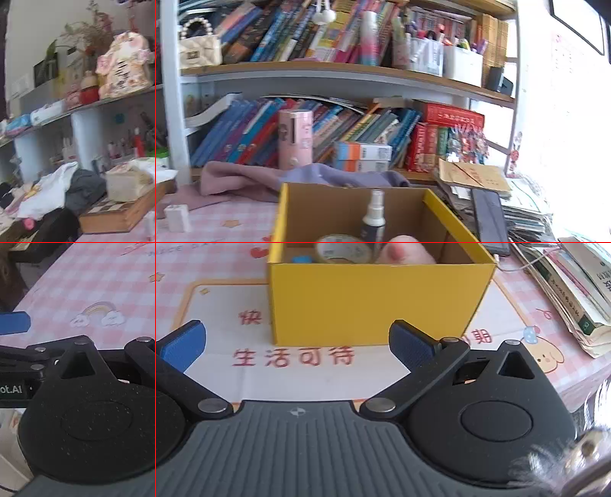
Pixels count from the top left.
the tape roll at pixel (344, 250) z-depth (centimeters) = 45
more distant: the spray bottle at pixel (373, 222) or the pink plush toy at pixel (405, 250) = spray bottle
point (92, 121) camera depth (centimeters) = 74
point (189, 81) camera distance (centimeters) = 63
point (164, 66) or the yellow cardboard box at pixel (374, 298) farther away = point (164, 66)
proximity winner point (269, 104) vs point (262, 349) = point (262, 349)
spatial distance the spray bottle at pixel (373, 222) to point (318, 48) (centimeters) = 52
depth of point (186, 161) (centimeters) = 69
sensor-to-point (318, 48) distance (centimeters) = 60
